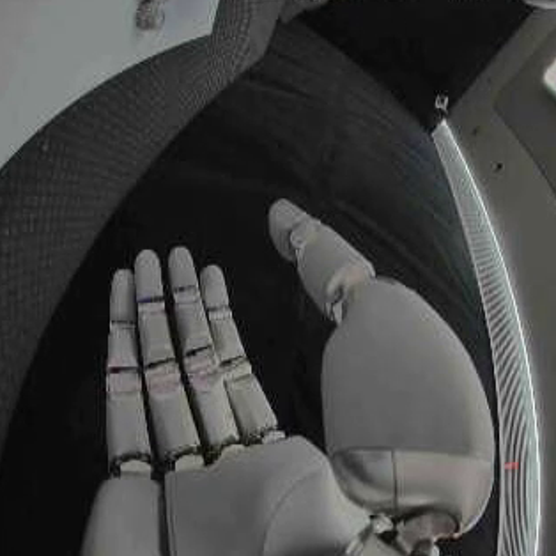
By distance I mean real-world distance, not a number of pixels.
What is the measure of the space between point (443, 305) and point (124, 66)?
1173 millimetres

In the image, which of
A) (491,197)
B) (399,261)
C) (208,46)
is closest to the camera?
(208,46)

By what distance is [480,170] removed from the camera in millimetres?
1560

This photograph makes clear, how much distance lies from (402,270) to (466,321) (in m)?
0.579

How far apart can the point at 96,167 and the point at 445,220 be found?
5.804 feet

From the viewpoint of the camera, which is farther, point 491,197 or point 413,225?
point 491,197

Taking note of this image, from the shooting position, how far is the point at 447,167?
1.950m

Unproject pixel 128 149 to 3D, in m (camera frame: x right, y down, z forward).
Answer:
(-0.164, -0.116, 0.221)

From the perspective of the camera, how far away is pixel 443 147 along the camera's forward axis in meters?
2.045

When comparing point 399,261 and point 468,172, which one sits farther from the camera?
point 468,172

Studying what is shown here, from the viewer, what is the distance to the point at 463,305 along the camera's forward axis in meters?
1.036

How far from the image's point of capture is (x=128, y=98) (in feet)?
0.578

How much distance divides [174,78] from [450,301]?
4.036 feet

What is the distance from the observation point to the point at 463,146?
178.7 cm

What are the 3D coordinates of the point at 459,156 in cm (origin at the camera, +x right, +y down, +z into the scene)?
(174.5, -98.4, 181.2)

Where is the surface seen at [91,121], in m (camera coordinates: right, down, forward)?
(-0.150, -0.104, 0.144)

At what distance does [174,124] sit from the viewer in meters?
0.311

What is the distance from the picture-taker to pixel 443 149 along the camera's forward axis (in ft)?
6.685

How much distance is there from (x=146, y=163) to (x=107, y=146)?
108 mm

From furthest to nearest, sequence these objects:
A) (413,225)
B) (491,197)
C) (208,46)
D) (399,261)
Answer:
(491,197), (413,225), (399,261), (208,46)

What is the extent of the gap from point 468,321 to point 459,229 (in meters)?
0.803

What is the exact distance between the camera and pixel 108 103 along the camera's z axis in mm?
154
